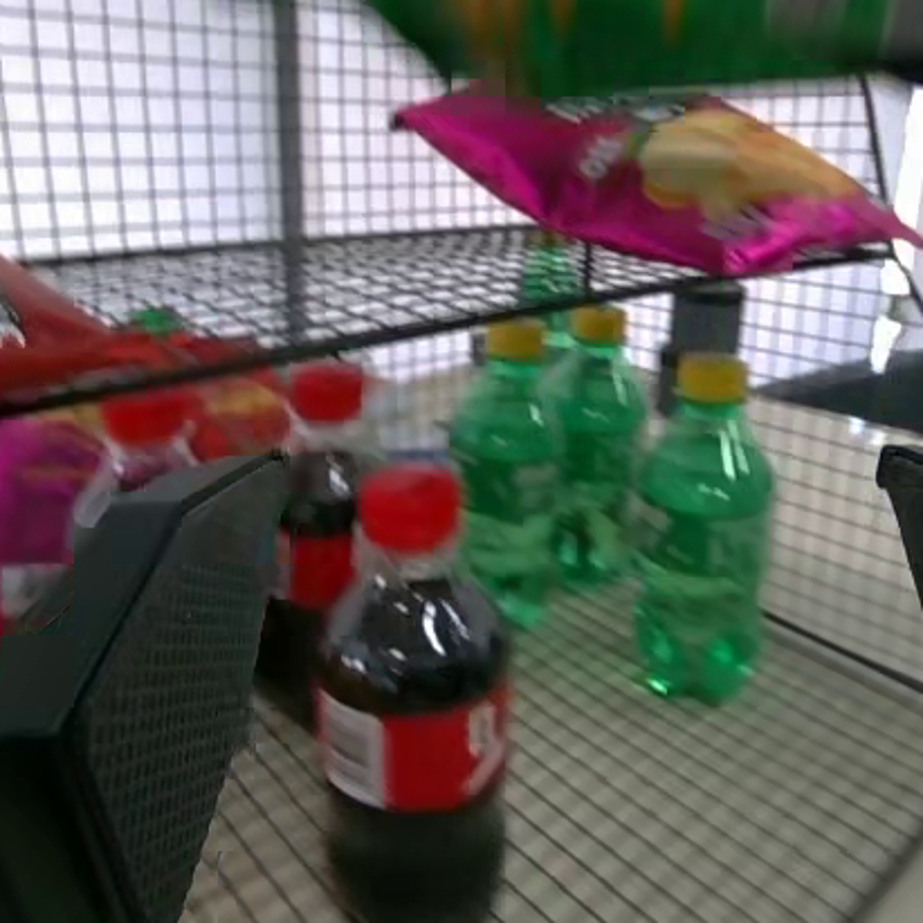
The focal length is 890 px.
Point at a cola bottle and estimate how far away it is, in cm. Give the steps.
Location: (412, 692)
Opposite edges: (317, 693), (508, 693)
Size in the image = 508 − 317 = 191 px
Actual size ≈ 5.6 cm
Depth = focal length × actual size ÷ size in the image = 890 × 5.6 ÷ 191 = 26.1 cm
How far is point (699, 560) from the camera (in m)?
0.38
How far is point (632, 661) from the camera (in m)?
0.44
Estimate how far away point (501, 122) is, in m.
0.37
